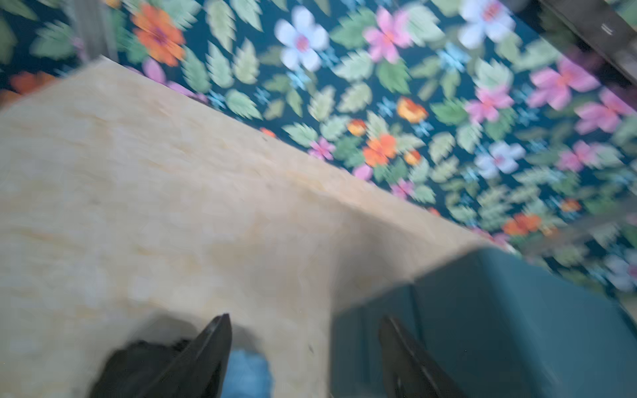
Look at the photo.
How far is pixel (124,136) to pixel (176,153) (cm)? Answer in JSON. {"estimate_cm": 7.5}
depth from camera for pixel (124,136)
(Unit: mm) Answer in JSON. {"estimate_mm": 352}
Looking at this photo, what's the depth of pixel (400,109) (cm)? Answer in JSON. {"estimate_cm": 45.5}
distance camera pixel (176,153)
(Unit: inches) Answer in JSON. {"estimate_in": 14.7}
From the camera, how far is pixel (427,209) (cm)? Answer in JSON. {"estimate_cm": 62.3}
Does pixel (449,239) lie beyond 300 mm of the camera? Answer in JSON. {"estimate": true}
